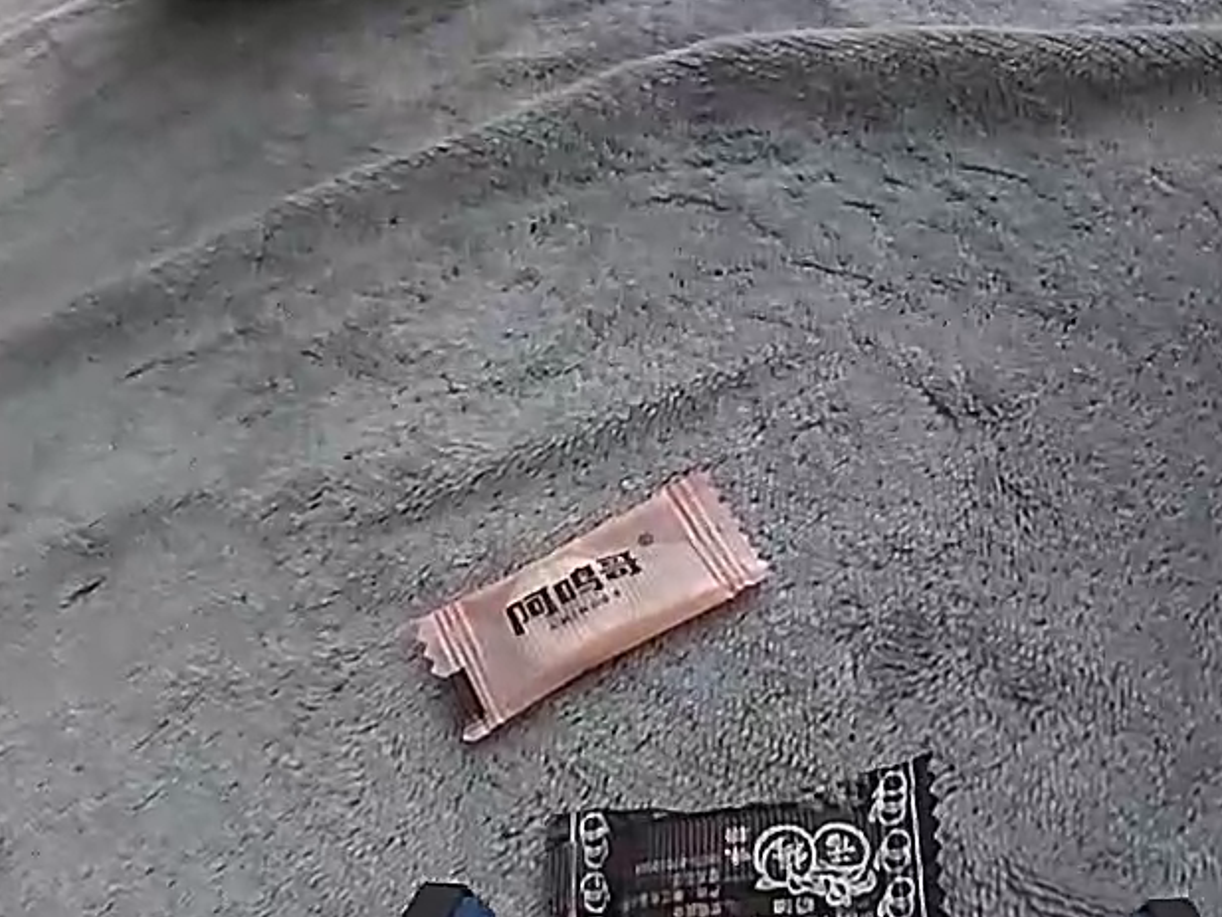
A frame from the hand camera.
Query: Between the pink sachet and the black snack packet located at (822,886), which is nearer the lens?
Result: Looks like the black snack packet.
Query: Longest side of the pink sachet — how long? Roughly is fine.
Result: Roughly 46 mm at its longest.
